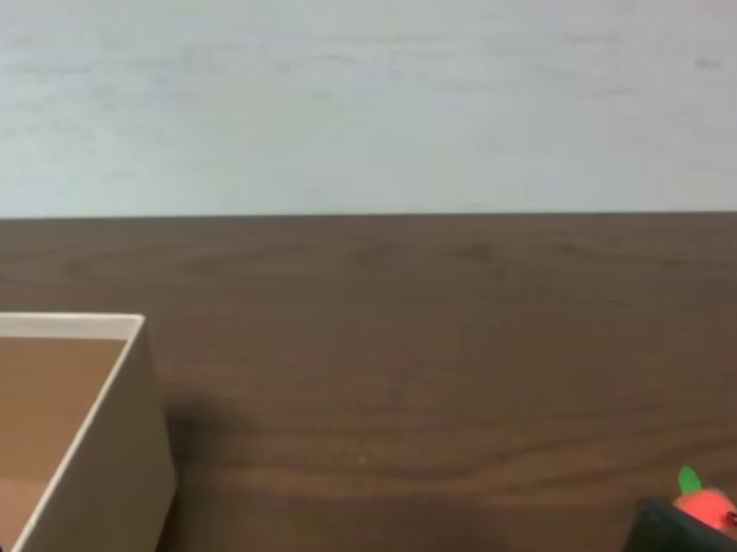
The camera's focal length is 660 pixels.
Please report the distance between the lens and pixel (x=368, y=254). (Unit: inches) 21.2
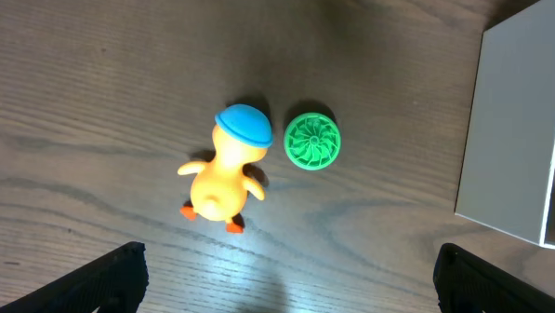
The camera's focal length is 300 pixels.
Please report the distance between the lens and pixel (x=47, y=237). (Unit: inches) 11.8
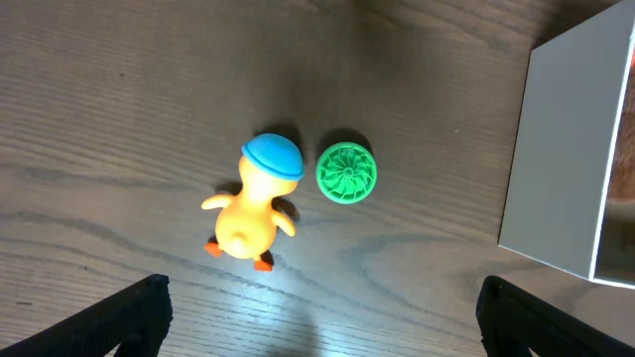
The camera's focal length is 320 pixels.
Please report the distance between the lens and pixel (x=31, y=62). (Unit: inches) 11.2
